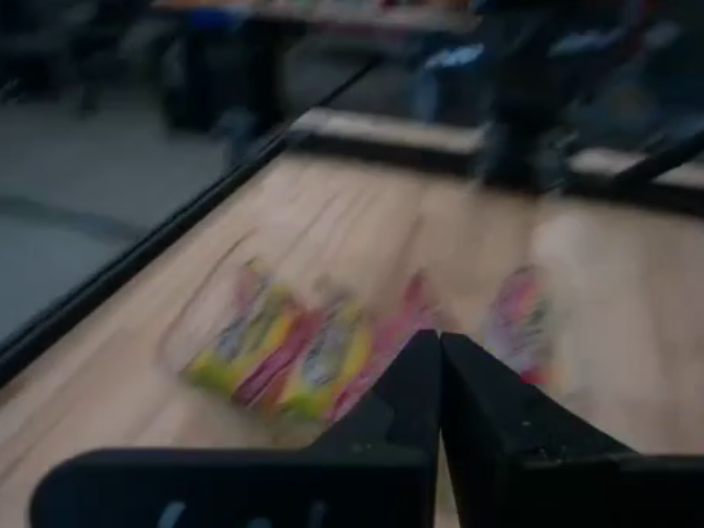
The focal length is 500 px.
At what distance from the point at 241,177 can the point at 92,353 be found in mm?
339

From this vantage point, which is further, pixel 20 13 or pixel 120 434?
pixel 20 13

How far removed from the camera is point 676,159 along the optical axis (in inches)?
24.40

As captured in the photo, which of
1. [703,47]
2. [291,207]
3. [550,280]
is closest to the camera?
[550,280]

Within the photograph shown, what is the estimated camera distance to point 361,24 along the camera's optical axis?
2.815 metres

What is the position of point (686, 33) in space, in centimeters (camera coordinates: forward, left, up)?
(280.0, -198.3, 137.4)

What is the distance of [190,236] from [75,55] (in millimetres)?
3482

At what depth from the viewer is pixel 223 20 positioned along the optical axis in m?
2.915

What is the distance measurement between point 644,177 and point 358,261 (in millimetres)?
416

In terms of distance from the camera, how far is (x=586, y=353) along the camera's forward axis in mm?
442

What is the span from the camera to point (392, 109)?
346.9 centimetres

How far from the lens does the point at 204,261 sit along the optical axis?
0.569m

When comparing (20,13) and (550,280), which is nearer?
(550,280)

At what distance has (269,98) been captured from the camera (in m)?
3.250

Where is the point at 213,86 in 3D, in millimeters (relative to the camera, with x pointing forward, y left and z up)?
(3181, 838, 1091)

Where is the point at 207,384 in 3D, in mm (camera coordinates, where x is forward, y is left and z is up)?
(330, 91, -77)

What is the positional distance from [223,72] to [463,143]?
265.6cm

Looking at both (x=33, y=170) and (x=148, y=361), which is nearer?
(x=148, y=361)

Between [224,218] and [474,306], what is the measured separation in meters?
0.331

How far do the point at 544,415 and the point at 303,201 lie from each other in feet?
2.070

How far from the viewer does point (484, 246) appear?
23.20 inches

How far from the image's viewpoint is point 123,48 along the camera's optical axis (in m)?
3.329

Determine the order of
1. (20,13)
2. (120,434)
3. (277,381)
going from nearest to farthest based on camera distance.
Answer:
(277,381), (120,434), (20,13)
